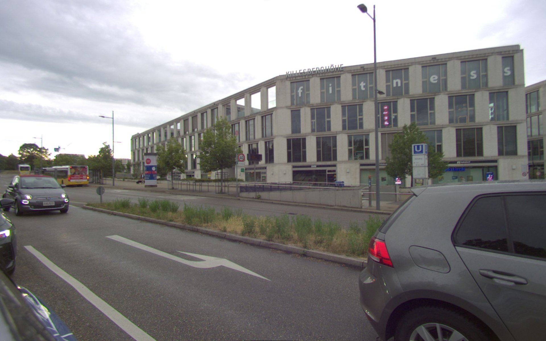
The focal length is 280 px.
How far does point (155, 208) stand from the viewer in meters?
10.6

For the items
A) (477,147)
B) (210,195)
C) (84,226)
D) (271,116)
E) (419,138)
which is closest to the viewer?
(84,226)

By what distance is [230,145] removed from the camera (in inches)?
933

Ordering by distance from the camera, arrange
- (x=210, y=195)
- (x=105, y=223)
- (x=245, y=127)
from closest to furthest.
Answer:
(x=105, y=223)
(x=210, y=195)
(x=245, y=127)

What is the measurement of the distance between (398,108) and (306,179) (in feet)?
48.7

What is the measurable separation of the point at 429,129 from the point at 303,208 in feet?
90.0

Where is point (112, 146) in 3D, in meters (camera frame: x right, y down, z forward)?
(-21.76, -3.07, 39.44)

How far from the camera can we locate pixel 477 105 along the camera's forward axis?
33.5m

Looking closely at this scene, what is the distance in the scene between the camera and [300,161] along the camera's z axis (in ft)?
131

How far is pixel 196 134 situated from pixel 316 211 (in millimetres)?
49602

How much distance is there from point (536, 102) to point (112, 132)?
6696 cm

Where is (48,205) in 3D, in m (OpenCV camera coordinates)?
(-8.59, 1.35, 11.05)

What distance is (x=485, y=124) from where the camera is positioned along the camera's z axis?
33.1 meters

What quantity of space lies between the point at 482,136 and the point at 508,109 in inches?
154

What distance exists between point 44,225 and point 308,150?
110 feet

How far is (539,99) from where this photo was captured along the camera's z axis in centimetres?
4641

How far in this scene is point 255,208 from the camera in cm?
1562

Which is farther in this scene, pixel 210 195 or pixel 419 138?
pixel 419 138

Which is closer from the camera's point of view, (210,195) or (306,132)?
(210,195)

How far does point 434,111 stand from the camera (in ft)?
115

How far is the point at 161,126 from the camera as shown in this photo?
75556 millimetres

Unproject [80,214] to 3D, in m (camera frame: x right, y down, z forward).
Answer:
(-7.58, 1.76, 11.44)

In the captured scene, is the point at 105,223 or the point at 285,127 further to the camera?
the point at 285,127
